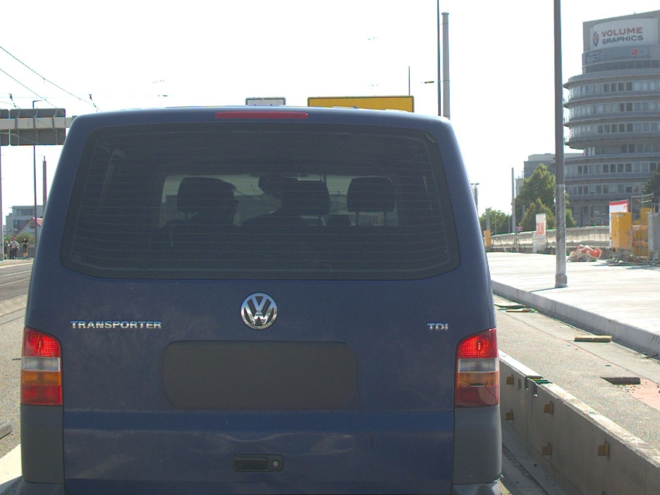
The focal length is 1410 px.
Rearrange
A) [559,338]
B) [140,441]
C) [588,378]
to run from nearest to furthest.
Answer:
[140,441]
[588,378]
[559,338]

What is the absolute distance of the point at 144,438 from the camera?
16.4 feet

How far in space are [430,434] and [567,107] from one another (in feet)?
78.2

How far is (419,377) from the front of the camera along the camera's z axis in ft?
16.5

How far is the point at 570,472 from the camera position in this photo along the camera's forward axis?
7.87 m

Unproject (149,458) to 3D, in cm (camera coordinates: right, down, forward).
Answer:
(-63, 73, 495)

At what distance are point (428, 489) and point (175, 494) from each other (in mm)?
891

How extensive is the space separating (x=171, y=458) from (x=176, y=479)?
77mm

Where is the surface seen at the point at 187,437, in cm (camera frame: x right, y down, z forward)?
(-50, 66, 498)

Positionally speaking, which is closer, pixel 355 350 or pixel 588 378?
pixel 355 350

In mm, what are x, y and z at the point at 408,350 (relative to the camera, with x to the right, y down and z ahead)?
(278, 362, 4992)

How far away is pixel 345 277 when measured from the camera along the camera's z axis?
198 inches

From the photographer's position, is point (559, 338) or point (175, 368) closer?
point (175, 368)

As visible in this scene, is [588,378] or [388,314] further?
[588,378]

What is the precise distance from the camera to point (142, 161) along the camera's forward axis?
5016 mm

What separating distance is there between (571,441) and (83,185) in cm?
381

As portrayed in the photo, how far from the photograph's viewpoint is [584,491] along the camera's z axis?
24.5 feet

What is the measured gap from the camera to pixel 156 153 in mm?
5058

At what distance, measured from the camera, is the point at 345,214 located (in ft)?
16.6

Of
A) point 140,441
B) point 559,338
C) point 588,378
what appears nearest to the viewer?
point 140,441

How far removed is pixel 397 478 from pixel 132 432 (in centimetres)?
95

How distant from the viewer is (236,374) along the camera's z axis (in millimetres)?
5035

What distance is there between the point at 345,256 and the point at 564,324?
17549 millimetres
